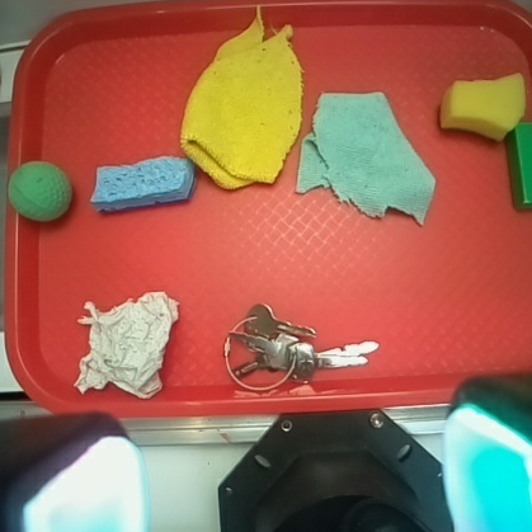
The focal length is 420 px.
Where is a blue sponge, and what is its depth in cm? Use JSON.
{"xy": [141, 183], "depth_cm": 27.5}
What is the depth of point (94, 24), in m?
0.298
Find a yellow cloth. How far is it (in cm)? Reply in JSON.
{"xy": [245, 107], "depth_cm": 29.0}
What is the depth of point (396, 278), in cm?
29.2
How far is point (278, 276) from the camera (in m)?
0.292
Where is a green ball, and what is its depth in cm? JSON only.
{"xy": [41, 191], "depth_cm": 26.2}
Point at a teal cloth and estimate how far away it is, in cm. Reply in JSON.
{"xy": [367, 151], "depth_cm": 29.1}
